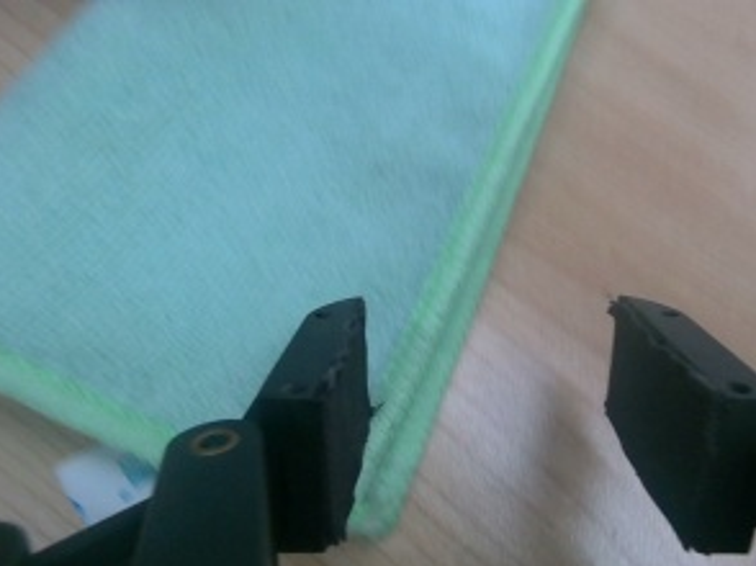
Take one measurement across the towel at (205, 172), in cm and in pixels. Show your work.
Actual span ~ 13.9 cm
Edge pixels: (0, 99), (487, 274)
Span in pixels = sqrt((487 - 0)**2 + (274 - 99)**2) = 517 px
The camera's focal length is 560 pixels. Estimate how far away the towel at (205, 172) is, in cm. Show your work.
Distance = focal length * actual span / span in pixels = 560 * 13.9 / 517 = 15.1 cm
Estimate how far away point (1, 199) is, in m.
0.138
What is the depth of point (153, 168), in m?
0.143
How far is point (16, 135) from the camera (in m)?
0.146
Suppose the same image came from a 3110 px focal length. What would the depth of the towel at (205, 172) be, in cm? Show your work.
Distance = focal length * actual span / span in pixels = 3110 * 13.9 / 517 = 83.6 cm
